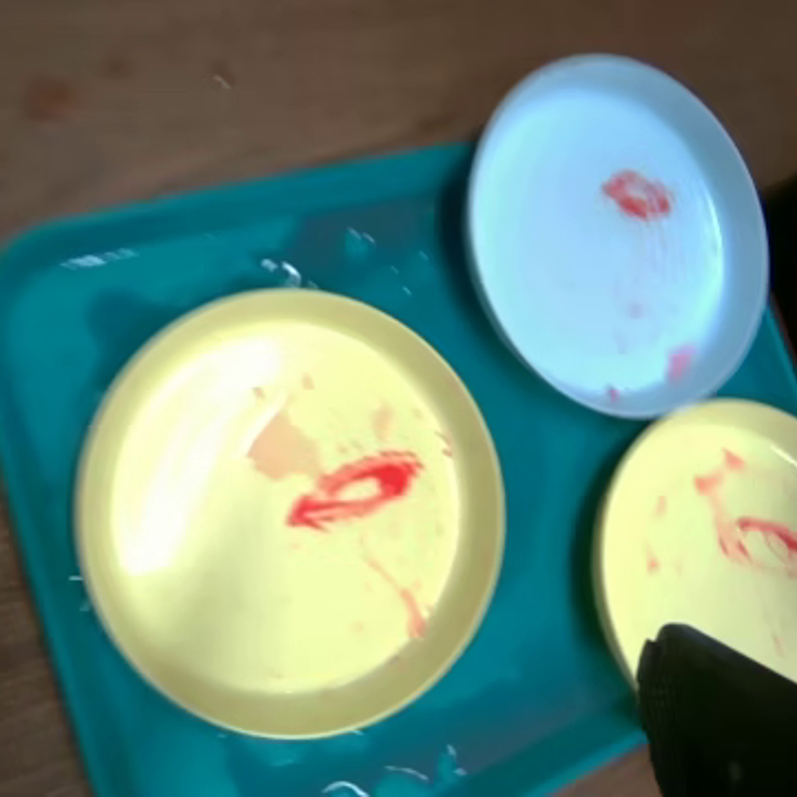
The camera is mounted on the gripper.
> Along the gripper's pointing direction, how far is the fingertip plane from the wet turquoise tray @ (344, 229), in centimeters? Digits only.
28.2
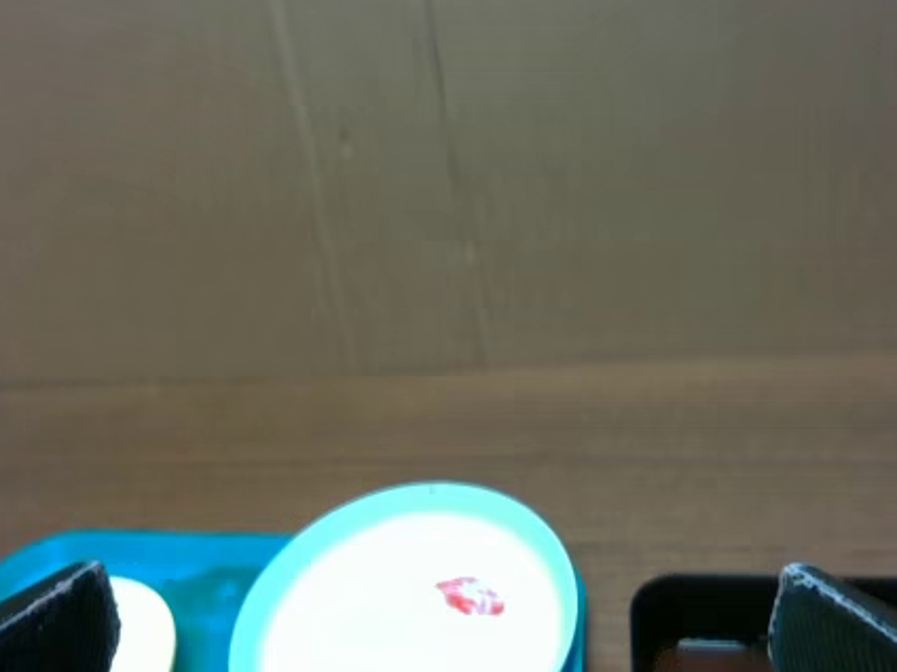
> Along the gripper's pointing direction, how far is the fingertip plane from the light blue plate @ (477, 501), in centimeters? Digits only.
28.0
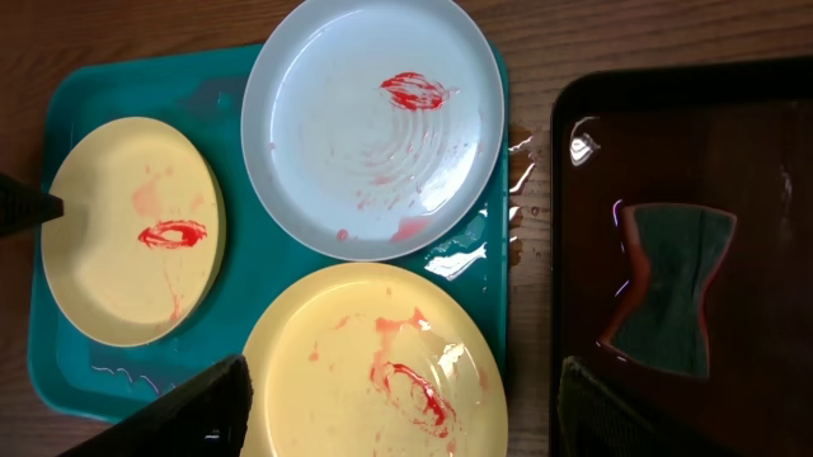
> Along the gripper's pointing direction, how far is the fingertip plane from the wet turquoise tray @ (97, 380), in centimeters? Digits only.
19.7
